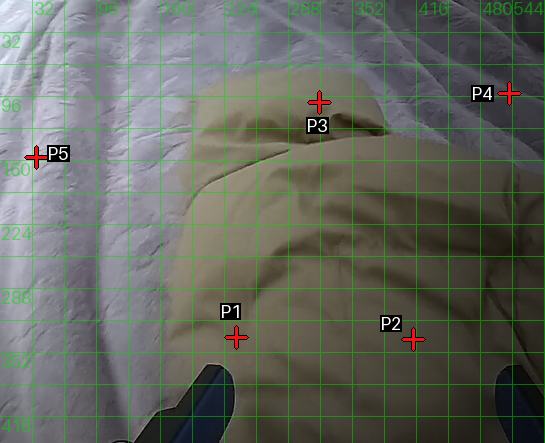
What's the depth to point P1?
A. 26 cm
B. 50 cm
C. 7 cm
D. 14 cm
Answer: D
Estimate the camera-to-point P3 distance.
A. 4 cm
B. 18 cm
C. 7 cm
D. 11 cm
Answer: B
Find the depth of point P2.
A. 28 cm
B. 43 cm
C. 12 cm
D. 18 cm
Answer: C
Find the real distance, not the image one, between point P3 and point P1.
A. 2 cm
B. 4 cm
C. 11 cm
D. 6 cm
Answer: C
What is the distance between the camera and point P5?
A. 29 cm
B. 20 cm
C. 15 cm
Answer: A
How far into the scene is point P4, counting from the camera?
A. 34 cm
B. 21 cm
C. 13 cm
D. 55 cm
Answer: A
